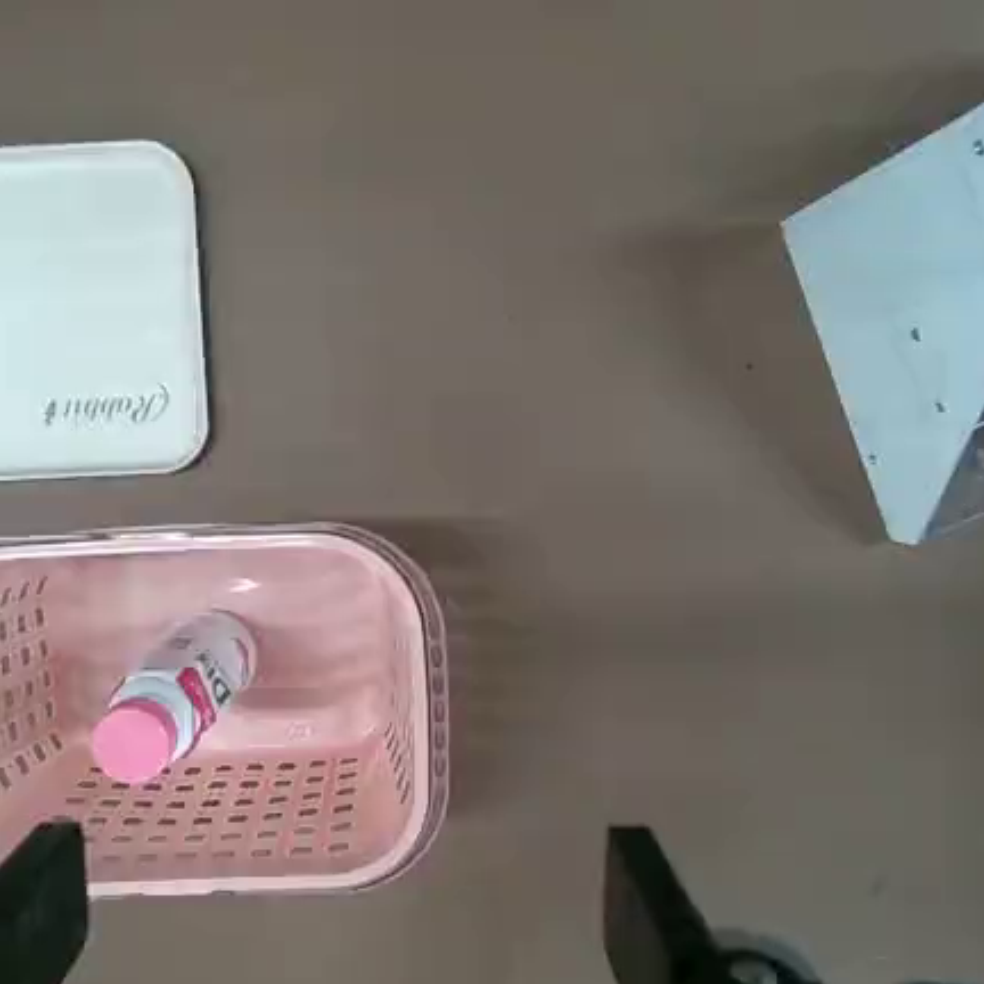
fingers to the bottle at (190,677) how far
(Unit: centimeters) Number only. 34.4
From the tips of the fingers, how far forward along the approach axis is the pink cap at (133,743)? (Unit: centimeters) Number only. 26.7
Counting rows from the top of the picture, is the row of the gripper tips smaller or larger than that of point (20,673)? larger
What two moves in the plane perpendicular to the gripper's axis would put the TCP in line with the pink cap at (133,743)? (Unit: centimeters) left by 12.6; down by 7.8
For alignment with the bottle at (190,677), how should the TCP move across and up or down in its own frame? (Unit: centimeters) left by 11.1; down by 5.9
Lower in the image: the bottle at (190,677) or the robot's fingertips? the robot's fingertips
